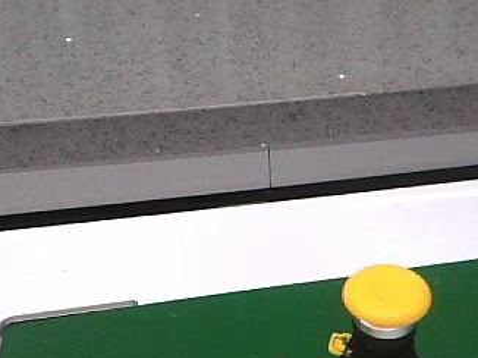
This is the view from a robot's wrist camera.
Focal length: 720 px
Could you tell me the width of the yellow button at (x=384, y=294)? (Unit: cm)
approximately 3.8 centimeters

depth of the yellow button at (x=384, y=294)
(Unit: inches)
approximately 12.3 inches

